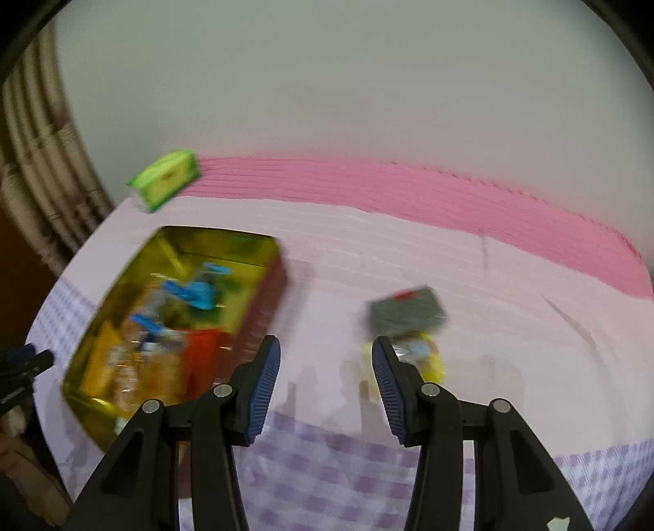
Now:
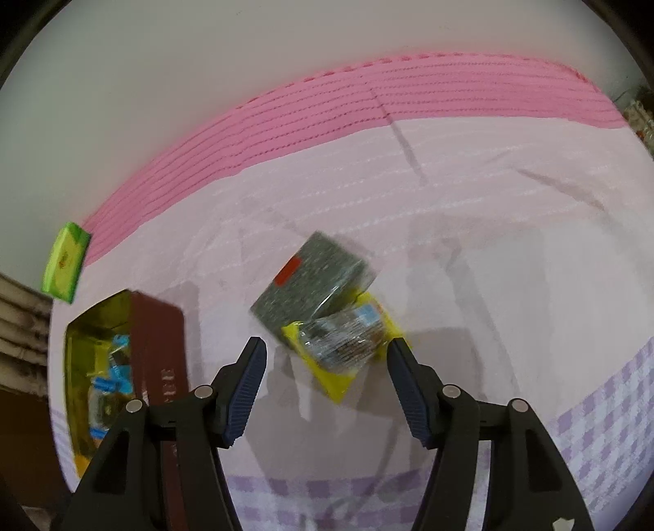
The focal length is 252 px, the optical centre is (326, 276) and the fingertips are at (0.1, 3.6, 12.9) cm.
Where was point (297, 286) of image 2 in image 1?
[407, 305]
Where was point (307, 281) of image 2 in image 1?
[414, 308]
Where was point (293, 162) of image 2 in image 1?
[413, 228]
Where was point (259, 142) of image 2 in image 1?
[392, 201]
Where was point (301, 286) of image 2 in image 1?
[409, 306]
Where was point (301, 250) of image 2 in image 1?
[418, 290]
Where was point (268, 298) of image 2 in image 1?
[384, 304]
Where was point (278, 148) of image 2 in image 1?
[406, 214]
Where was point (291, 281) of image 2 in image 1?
[405, 302]
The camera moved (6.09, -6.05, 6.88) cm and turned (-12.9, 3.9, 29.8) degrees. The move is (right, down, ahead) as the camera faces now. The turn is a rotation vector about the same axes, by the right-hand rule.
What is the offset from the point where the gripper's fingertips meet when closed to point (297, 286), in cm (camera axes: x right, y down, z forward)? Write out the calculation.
Match in image 1: (407, 305)
Lens distortion: small
With the camera's turn undone = (407, 305) rotated by (12.9, -3.9, -29.8) degrees = (380, 211)
Parallax in x = 380 - 297 = 83 px
Pixels from centre = 380 - 326 = 54 px
Depth = (focal length * move right - pixels from centre * move ahead) / parallax = (252 * 6.09 - 54 * 6.88) / 83 = (1534.68 - 371.52) / 83 = 1163.16 / 83 = 14.0 cm
Right of the camera = (x - centre x) * depth / focal length = (297 - 326) * 14.0 / 252 = -1.6 cm
Down from the camera = (y - centre y) * depth / focal length = (286 - 276) * 14.0 / 252 = 0.6 cm
Offset = (right, down, depth) - fingertips = (-1.6, 0.6, 14.0) - (0.1, 3.6, 12.9) = (-1.7, -3.0, 1.1) cm
Between the fingers? no
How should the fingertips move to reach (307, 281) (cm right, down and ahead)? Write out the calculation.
Match in image 1: (414, 308)
Lens distortion: small
With the camera's turn undone = (414, 308) rotated by (12.9, -3.9, -29.8) degrees = (387, 210)
Parallax in x = 387 - 307 = 80 px
Pixels from centre = 387 - 326 = 61 px
Depth = (focal length * move right - pixels from centre * move ahead) / parallax = (252 * 6.09 - 61 * 6.88) / 80 = (1534.68 - 419.68) / 80 = 1115 / 80 = 13.9 cm
Right of the camera = (x - centre x) * depth / focal length = (307 - 326) * 13.9 / 252 = -1.0 cm
Down from the camera = (y - centre y) * depth / focal length = (281 - 276) * 13.9 / 252 = 0.3 cm
Offset = (right, down, depth) - fingertips = (-1.0, 0.3, 13.9) - (0.1, 3.6, 12.9) = (-1.1, -3.3, 1.0) cm
Between the fingers? no
